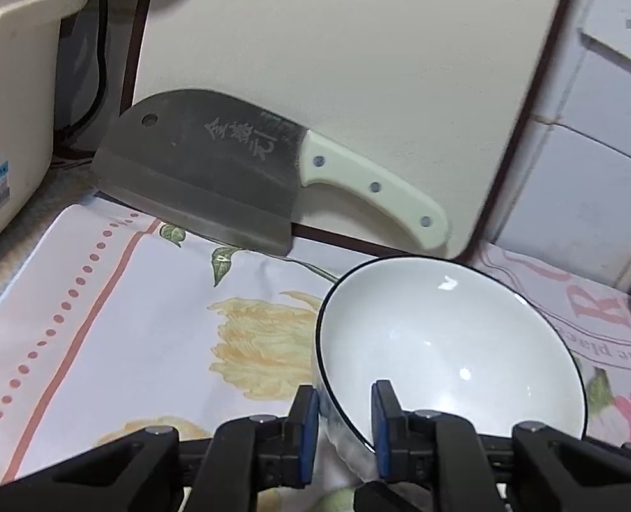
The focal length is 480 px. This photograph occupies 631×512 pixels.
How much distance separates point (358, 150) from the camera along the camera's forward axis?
0.314m

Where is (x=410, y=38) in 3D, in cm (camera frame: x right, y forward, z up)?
(5.9, 27.8, 14.0)

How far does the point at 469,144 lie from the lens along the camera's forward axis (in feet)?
1.003

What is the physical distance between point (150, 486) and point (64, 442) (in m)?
0.140

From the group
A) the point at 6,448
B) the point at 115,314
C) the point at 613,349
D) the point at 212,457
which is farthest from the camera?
the point at 613,349

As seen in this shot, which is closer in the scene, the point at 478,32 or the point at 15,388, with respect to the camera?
the point at 15,388

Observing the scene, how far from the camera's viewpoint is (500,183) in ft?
1.041

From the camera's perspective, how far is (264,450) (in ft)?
0.331

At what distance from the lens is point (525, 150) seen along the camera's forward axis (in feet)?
1.167

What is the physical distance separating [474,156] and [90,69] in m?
0.291

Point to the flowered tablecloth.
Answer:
(107,312)

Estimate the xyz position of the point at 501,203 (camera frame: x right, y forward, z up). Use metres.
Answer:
(0.158, 0.387, 0.046)

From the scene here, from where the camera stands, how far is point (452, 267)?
0.719 feet

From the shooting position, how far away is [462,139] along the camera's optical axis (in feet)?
0.999

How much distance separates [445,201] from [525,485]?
10.39 inches

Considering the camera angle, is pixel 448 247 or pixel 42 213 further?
pixel 448 247

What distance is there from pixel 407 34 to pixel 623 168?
229mm

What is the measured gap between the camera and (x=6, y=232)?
27.1cm
